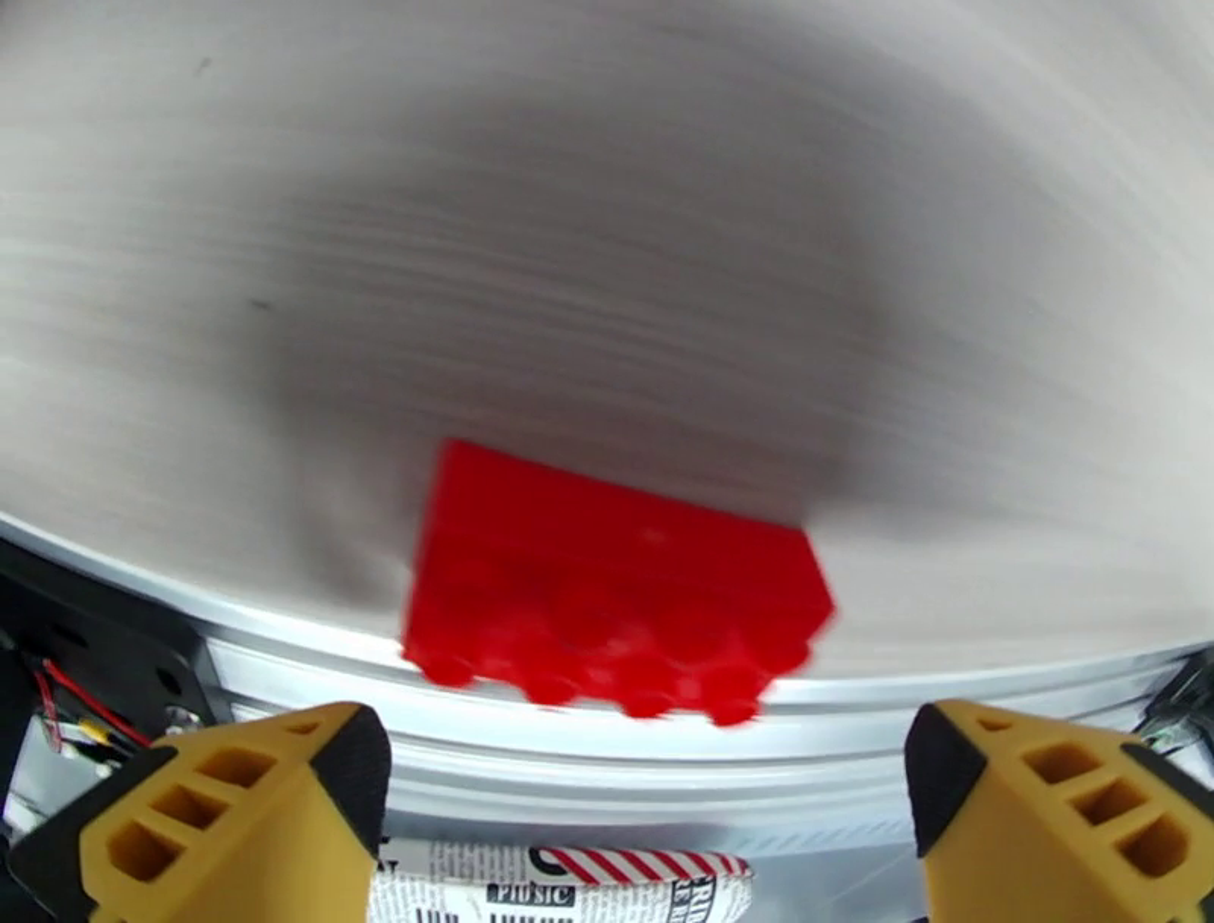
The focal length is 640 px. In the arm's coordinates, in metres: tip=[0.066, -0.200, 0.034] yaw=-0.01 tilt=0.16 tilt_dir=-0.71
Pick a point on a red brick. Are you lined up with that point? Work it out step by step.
Red brick: pixel (609, 594)
Where the gripper would land: (633, 727)
Offset right in the picture: about -0.003 m
Offset up in the picture: about 0.028 m
Picture right, in the arm's axes = (cos(yaw), sin(yaw)) = (cos(-0.01), sin(-0.01)) = (1.000, -0.010)
Picture up, in the arm's axes = (-sin(yaw), cos(yaw)) = (0.010, 1.000)
Move = offset right * picture right + offset up * picture up = -0.003 * (1.000, -0.010) + 0.028 * (0.010, 1.000) = (-0.003, 0.028) m
Target = tip + move = (0.066, -0.200) + (-0.003, 0.028) = (0.063, -0.172) m
Distance to move = sqrt((-0.003)^2 + 0.028^2) = 0.028 m
Lined up (within 0.02 m)? 0.028 >= 0.02, so no
